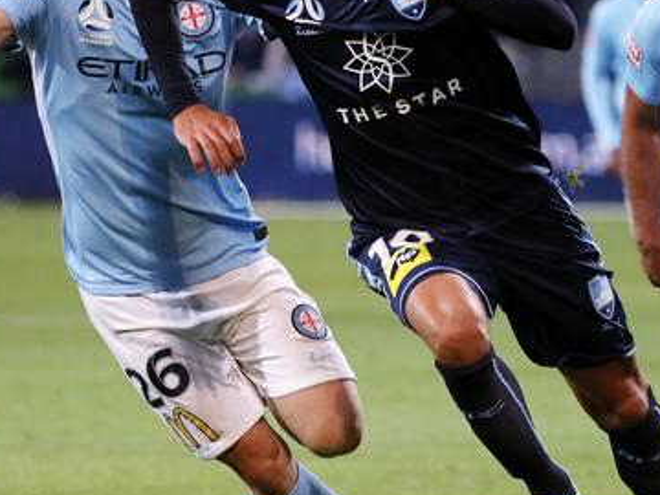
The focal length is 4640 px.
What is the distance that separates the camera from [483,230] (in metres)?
12.6

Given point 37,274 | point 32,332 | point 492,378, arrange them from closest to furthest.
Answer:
point 492,378, point 32,332, point 37,274

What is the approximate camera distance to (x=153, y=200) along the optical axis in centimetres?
1338

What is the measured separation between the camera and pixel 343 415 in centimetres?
1292

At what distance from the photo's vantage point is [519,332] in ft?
42.3

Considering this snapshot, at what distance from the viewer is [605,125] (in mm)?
25149

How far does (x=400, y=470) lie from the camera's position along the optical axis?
19.0 meters

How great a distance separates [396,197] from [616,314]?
0.69m

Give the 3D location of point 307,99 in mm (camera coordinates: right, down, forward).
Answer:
(-221, -1426, 44832)

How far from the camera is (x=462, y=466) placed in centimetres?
1927

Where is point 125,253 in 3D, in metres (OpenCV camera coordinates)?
(-0.59, 0.02, 13.40)

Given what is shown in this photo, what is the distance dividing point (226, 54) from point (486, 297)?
4.96ft

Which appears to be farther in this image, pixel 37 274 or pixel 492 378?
pixel 37 274

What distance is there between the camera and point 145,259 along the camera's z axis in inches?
526

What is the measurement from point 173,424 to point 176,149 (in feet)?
2.62

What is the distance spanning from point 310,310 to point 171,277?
0.42 metres

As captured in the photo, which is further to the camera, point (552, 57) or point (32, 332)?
point (552, 57)

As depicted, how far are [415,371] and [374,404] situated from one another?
2.40 meters

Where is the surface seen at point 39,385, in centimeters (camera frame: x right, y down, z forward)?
(-150, 71, 2390)

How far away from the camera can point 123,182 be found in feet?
43.8

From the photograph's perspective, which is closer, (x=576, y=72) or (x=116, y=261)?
(x=116, y=261)

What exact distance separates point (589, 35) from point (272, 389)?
13219 millimetres

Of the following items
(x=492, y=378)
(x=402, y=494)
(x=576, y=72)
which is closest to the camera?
(x=492, y=378)
